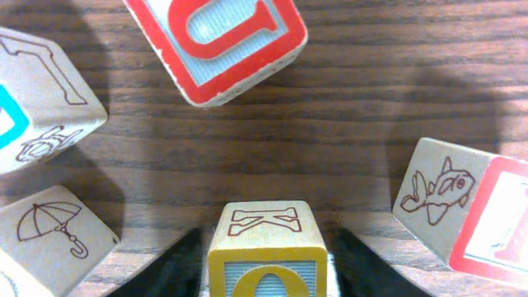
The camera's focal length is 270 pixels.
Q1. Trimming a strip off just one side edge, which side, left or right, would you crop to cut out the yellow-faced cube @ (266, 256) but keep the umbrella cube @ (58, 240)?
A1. Right.

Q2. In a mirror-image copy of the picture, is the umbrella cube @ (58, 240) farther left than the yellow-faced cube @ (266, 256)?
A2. No.

